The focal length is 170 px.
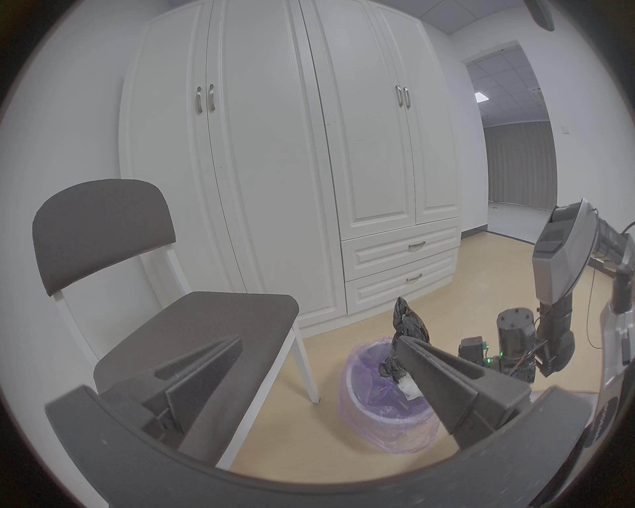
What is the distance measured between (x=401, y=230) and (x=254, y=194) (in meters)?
0.620

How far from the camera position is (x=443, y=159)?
2.225 ft

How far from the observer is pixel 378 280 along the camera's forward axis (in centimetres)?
77.6

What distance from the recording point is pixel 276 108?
18.31 inches

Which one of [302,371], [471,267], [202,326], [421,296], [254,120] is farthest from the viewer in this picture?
[471,267]

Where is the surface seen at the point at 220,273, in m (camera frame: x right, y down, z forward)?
(-0.358, 0.070, 0.587)

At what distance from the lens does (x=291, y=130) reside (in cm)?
50.3

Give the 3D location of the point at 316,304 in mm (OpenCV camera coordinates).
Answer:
(-3, 218, 731)

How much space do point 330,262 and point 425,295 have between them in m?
0.678

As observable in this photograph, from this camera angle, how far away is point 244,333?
258 mm

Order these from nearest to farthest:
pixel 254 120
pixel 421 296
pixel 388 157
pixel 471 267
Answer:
pixel 254 120, pixel 388 157, pixel 421 296, pixel 471 267

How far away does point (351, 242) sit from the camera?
26.65 inches

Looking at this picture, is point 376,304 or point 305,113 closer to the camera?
point 305,113

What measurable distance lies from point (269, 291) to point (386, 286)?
0.548m

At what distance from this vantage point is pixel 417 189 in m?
0.691

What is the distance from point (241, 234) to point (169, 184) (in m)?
0.322

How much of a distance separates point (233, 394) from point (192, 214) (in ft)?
1.859

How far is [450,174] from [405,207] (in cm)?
38.1

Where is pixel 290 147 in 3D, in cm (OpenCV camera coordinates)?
(-8.8, -36.4, 52.1)

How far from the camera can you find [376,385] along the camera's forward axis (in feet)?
1.199

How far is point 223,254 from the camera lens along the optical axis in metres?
0.571

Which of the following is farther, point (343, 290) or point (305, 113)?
point (343, 290)

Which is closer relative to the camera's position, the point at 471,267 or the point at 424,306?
the point at 424,306
